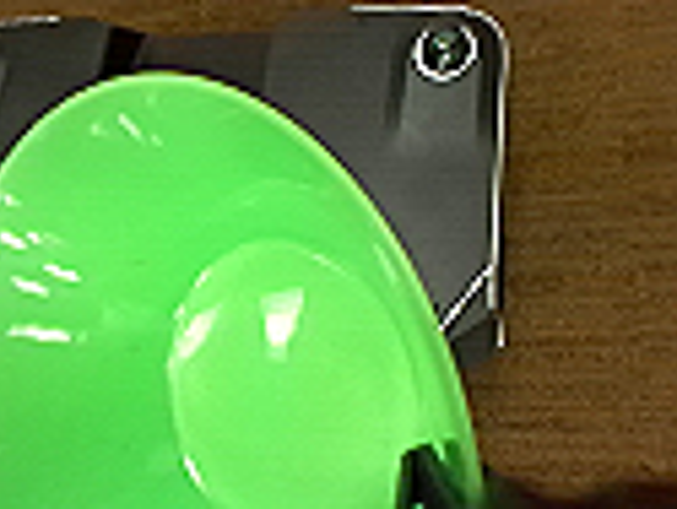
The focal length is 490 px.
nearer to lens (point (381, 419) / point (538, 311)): Point (381, 419).
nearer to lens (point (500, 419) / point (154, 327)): Point (154, 327).
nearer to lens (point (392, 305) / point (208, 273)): Point (392, 305).
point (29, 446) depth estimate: 17 cm.
